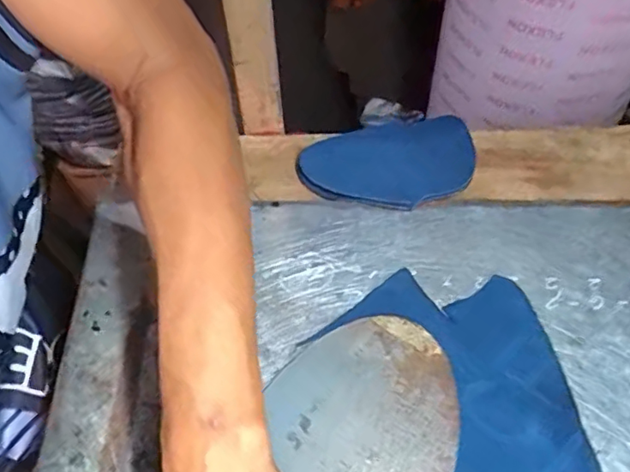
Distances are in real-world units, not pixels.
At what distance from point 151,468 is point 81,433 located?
0.190ft

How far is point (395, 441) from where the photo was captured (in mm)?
386

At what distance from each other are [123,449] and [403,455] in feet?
0.65

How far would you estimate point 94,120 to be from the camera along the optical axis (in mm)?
1313

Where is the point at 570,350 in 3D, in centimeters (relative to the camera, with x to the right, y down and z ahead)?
(19.6, 8.9, 42.9)

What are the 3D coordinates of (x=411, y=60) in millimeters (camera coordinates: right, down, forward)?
(214, -391, 1289)

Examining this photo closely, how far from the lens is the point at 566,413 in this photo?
38.9 cm

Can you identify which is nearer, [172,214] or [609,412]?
[172,214]

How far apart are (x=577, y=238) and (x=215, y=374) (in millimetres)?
343

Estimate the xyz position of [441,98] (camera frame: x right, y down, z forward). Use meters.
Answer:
(0.214, -0.232, 0.969)

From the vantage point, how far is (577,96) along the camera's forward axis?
2.633ft

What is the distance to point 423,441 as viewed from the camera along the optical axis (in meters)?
0.39

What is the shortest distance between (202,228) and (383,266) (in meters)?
0.21

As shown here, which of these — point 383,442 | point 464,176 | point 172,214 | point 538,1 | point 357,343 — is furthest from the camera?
point 538,1

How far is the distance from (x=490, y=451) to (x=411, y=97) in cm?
106.9

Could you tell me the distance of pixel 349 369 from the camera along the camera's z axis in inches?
16.39

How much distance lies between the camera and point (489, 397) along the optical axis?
39.7 centimetres

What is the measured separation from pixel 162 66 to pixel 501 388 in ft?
1.02

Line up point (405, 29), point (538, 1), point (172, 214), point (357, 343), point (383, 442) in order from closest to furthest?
point (172, 214) → point (383, 442) → point (357, 343) → point (538, 1) → point (405, 29)

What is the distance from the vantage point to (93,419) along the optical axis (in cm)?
39.7

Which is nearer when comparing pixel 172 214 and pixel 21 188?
pixel 172 214

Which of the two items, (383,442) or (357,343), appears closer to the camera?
(383,442)

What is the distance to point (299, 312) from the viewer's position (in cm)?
44.5
